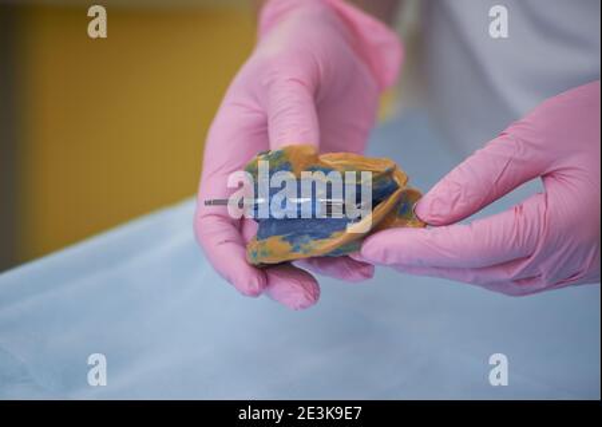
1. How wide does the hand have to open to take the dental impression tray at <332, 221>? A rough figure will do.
5cm
